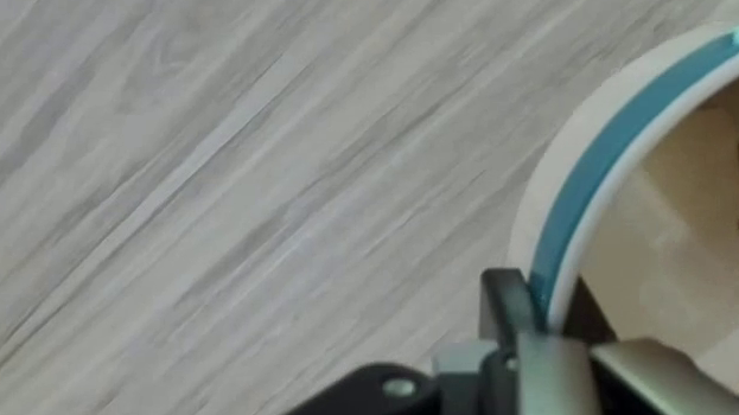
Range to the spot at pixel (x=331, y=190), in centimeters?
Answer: 71.6 centimeters
